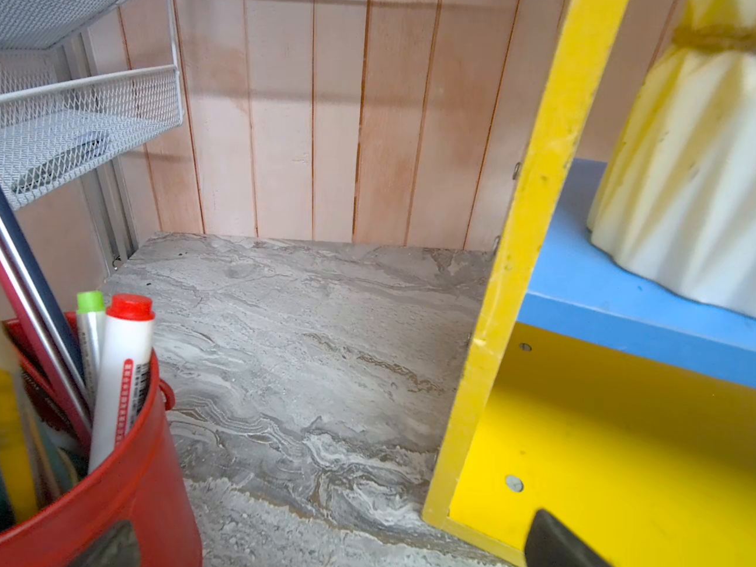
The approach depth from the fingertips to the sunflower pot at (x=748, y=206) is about 5.2 cm.
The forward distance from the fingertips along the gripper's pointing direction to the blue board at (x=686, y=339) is 3.8 cm.
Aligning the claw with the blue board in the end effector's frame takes 10.6 cm to the right and 2.7 cm up.
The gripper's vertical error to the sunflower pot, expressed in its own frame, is 6.2 cm up.
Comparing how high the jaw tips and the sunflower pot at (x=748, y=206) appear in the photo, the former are lower.
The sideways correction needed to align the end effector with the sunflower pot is 12.1 cm to the right.
